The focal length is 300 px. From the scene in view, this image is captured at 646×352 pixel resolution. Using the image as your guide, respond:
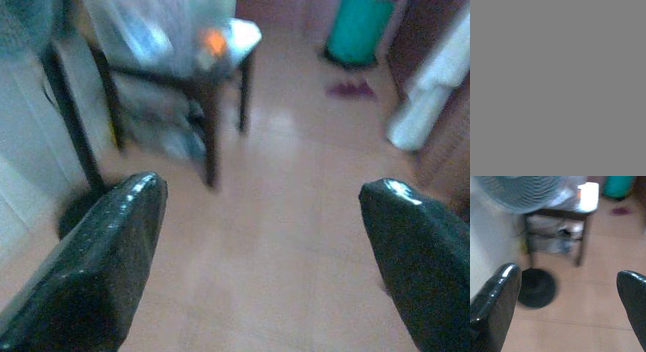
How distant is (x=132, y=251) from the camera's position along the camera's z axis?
0.071m

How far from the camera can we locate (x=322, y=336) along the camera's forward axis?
73.1cm

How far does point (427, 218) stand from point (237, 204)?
91.5 centimetres

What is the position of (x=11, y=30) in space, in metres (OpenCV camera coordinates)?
(-0.325, -0.204, 0.423)

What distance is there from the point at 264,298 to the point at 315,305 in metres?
0.137

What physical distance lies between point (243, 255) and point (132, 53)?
0.626 m

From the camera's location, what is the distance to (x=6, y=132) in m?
0.729

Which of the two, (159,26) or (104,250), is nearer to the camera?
(104,250)

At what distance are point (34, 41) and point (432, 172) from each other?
3.797 ft

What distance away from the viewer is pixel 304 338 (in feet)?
2.386

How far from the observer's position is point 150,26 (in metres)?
0.683

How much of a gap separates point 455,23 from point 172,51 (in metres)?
0.888

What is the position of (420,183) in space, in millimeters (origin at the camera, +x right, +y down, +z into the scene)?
(669, 39, 1076)

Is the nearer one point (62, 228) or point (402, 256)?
point (402, 256)

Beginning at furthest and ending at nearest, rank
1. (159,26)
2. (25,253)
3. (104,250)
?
(25,253) > (159,26) > (104,250)

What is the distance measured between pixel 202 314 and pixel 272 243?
0.282 meters

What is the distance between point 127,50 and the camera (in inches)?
29.31

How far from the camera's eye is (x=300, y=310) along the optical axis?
77.1 centimetres

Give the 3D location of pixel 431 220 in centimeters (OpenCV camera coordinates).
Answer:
(4.6, 1.1, 6.9)

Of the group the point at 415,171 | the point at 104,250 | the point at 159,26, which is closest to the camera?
the point at 104,250

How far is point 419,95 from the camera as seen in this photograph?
1074 millimetres

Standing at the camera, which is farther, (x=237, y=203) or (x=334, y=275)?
(x=237, y=203)

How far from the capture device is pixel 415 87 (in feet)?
3.499
